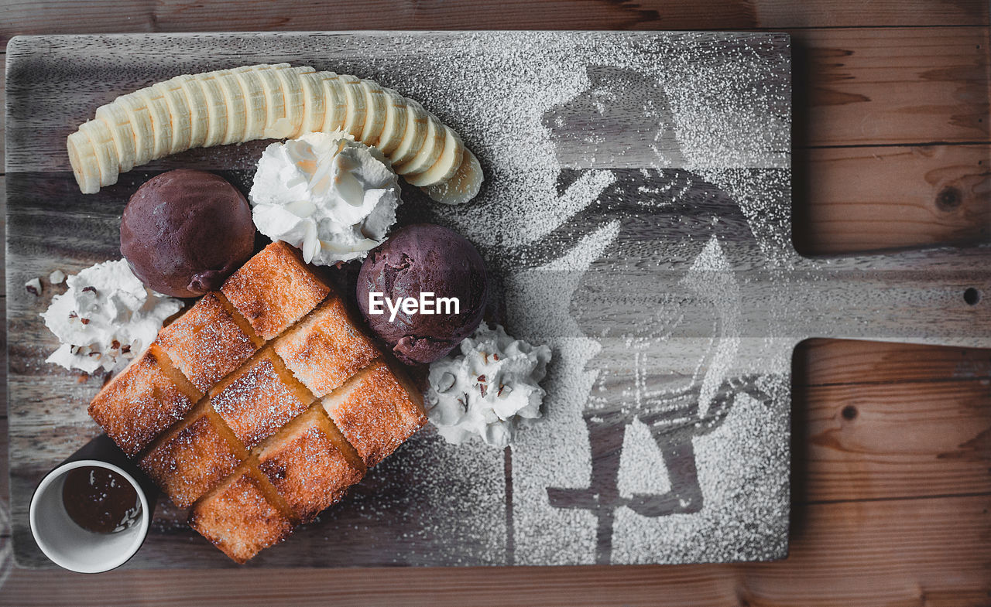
**Please check if the toasted bread cube located at (310, 465)'s width goes beyond 2 inches. Answer in JSON.**
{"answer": false}

**Do you know how wide the purple ice cream scoop located at (416, 279) is (inches)? Answer in JSON.**
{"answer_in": 2.1}

**Could you tell me whether the white ceramic bowl located at (77, 537) would fit into a gap 0.7 inches wide? Answer in JSON.**
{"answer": false}

**Do you know how wide the sliced banana located at (272, 117) is (inches)? Answer in JSON.**
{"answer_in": 1.1}

**Where along the depth axis is the toasted bread cube located at (310, 465), counting from the camera (inches)? Answer in JSON.**
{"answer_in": 12.0}

